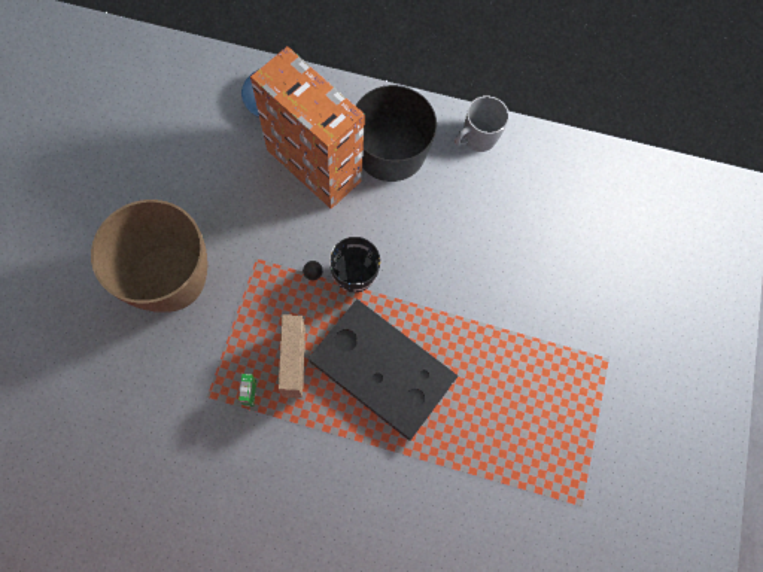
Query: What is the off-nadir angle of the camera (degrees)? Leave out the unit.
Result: 17
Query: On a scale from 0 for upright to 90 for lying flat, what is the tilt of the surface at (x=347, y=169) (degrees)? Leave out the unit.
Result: 0
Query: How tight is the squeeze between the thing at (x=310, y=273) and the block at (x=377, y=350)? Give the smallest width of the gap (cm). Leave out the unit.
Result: 7
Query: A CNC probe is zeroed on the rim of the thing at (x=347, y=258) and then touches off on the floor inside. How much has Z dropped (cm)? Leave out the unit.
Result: 9
